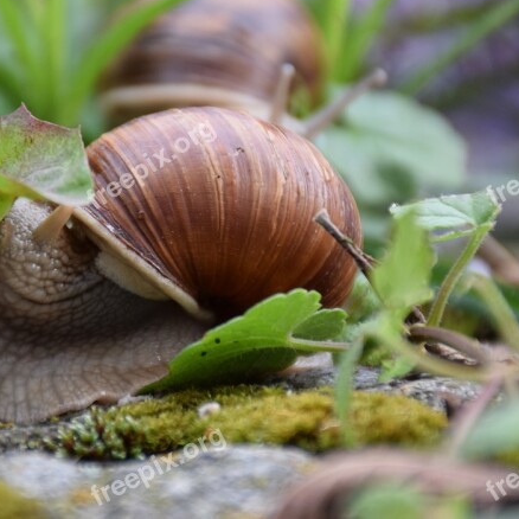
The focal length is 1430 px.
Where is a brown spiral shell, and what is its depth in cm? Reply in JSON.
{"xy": [219, 209], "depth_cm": 19.1}
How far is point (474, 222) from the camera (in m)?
0.177
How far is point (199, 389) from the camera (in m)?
0.192
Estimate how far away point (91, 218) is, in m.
0.193
